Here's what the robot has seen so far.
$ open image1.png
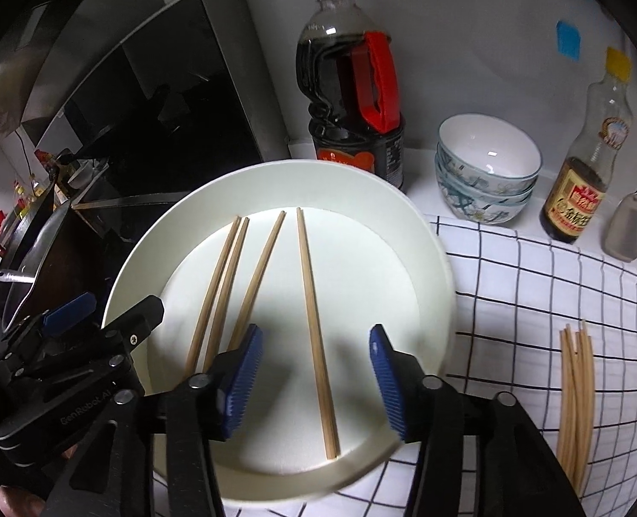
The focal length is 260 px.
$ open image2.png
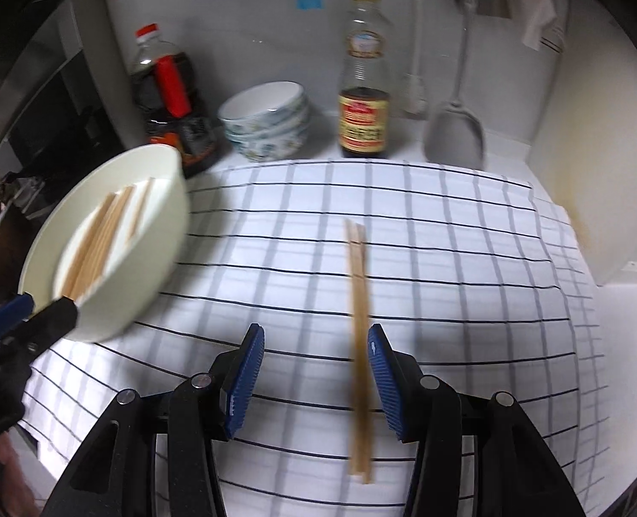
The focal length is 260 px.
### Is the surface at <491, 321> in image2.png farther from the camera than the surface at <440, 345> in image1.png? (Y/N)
Y

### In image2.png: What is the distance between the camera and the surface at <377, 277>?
9.3 in

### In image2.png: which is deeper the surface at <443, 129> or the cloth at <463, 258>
the surface at <443, 129>

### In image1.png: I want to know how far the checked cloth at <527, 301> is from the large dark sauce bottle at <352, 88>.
10.2 in

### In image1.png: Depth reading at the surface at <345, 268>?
9.1 in

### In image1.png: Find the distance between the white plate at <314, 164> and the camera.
9.4 in

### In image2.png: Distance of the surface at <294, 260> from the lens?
10.0 in

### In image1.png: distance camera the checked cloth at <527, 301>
7.7 in

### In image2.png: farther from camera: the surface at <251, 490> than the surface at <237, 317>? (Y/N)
N

